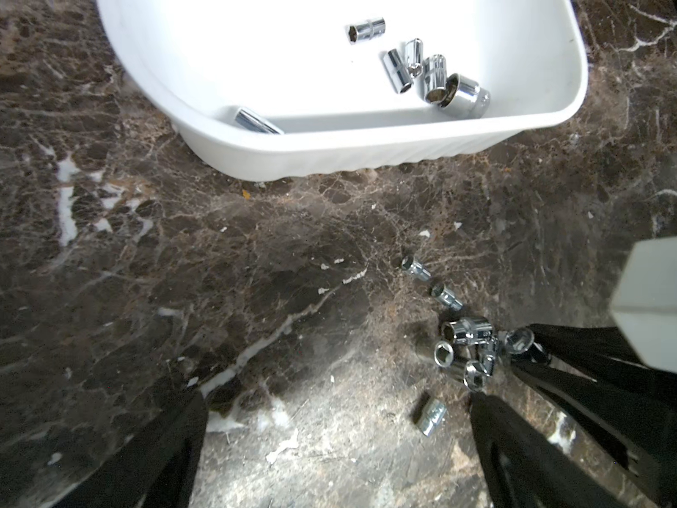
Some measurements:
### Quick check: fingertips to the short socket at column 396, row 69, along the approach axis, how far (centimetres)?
~16.1 cm

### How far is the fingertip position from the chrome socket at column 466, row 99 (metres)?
~0.191 m

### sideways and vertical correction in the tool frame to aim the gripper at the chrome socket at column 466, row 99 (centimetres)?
right 8.3 cm and up 8.5 cm

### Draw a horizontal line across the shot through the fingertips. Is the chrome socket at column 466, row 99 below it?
no

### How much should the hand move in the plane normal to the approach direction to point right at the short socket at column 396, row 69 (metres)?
right 0.036 m and up 0.101 m

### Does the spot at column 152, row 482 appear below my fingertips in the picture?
yes

